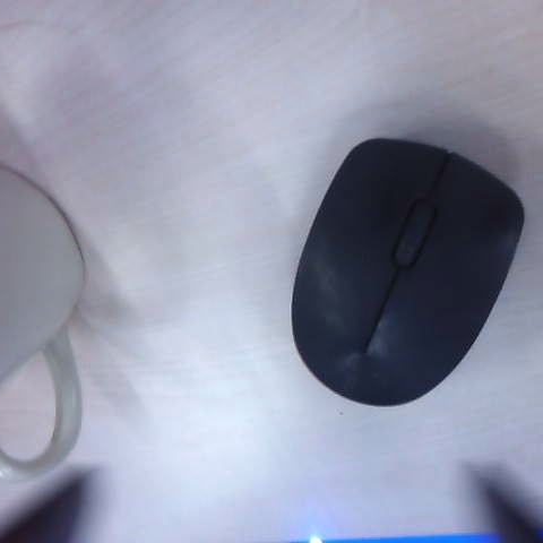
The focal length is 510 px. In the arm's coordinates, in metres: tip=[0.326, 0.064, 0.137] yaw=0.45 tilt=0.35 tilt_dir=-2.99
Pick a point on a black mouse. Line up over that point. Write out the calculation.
Black mouse: pixel (412, 240)
Where the gripper would land: (385, 295)
Error right in the picture ~ 0.006 m
Error up in the picture ~ 0.018 m
Picture right, in the arm's axes = (cos(yaw), sin(yaw)) = (cos(0.45), sin(0.45)) = (0.900, 0.435)
Picture up, in the arm's axes = (-sin(yaw), cos(yaw)) = (-0.435, 0.900)
Move = error right * picture right + error up * picture up = 0.006 * (0.900, 0.435) + 0.018 * (-0.435, 0.900) = (-0.002, 0.019) m
New position = tip + move = (0.326, 0.064) + (-0.002, 0.019) = (0.324, 0.083) m
Distance to move = sqrt((-0.002)**2 + 0.019**2) = 0.019 m
Lined up before moving (within 0.02 m)? 0.019 < 0.02, so yes
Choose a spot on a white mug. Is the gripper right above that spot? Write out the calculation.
White mug: pixel (25, 268)
Where the gripper would land: (385, 295)
Error right in the picture ~ -0.132 m
Error up in the picture ~ -0.007 m (as if seen from straight overhead; perspective puts the point's pixel above the landing spot)
Picture right, in the arm's axes = (cos(yaw), sin(yaw)) = (cos(0.45), sin(0.45)) = (0.900, 0.435)
Picture up, in the arm's axes = (-sin(yaw), cos(yaw)) = (-0.435, 0.900)
Move = error right * picture right + error up * picture up = -0.132 * (0.900, 0.435) + (-0.007) * (-0.435, 0.900) = (-0.116, -0.064) m
New position = tip + move = (0.326, 0.064) + (-0.116, -0.064) = (0.210, 0.000) m
Distance to move = sqrt((-0.116)**2 + (-0.064)**2) = 0.132 m
Lined up (within 0.02 m)? 0.132 >= 0.02, so no
